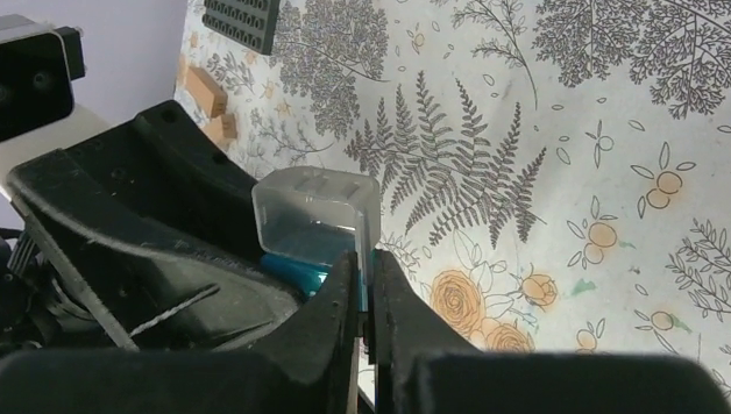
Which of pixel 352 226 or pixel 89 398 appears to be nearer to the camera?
pixel 89 398

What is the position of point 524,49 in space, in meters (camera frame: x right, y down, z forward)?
(0.080, -0.080, 0.252)

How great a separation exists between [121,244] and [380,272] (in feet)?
0.36

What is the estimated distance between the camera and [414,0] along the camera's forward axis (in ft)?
1.00

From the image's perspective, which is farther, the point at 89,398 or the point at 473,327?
the point at 473,327

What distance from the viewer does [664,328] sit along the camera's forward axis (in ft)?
0.69

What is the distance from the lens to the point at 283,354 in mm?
75

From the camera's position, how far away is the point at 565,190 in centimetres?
24.1

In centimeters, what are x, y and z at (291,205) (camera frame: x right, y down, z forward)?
(-2.4, -0.1, 16.2)

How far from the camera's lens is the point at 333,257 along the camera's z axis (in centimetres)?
16.1

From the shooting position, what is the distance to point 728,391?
195 mm

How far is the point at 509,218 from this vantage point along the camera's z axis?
0.870 ft

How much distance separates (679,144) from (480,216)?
10.5 cm

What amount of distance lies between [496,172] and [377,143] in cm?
9.6

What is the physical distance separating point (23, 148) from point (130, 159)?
4.2 cm

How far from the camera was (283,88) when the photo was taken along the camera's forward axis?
425 millimetres

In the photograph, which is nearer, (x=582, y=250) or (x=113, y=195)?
(x=113, y=195)

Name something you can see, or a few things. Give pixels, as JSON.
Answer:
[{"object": "clear lid", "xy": [319, 216]}]
